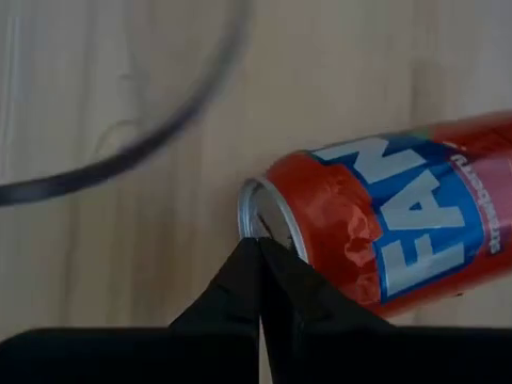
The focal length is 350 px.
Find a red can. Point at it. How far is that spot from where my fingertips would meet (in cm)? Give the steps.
Where the fingertips would meet: pixel (253, 255), depth: about 11.0 cm
Red can: pixel (416, 211), depth: about 10.7 cm
Forward = object depth - fingertip depth = 10.7 - 11.0 = -0.3 cm
Right of the fingertips: about 5.1 cm
Down from the fingertips: about -1.4 cm
Straight-line distance = sqrt(forward^2 + right^2 + down^2) = sqrt((-0.3)^2 + 5.1^2 + (-1.4)^2) = 5.3 cm
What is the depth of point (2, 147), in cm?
13.0
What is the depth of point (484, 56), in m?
0.191
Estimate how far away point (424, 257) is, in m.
0.106
